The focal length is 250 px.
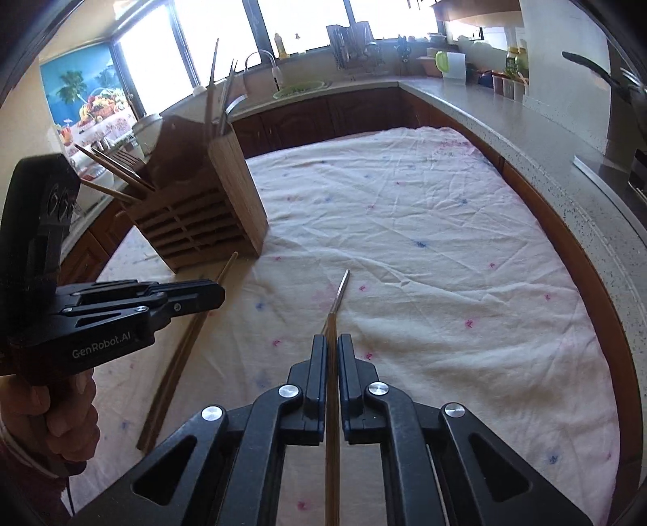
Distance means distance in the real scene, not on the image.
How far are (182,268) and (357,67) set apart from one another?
59.89 inches

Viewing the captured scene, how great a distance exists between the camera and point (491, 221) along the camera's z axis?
231 millimetres

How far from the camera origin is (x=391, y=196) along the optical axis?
0.294m

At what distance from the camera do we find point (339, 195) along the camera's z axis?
1.046 ft

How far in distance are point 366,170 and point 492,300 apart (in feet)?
0.874

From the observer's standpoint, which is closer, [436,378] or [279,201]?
[436,378]

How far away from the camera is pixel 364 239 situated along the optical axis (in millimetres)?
252

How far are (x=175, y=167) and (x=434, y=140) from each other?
16.87 inches

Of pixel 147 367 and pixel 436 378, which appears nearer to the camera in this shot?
pixel 436 378

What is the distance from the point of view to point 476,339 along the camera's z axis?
15.8 centimetres

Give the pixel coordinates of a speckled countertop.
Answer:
[525, 134]

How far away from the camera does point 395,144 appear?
0.399m

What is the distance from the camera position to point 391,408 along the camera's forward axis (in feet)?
0.226

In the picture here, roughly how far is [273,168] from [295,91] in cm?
106.8

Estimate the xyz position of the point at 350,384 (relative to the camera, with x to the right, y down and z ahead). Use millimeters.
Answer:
(8, 37, 81)

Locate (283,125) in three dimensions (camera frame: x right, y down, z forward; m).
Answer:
(-0.233, -0.784, 1.098)

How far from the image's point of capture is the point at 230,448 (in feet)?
0.192

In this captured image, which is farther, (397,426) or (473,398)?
(473,398)
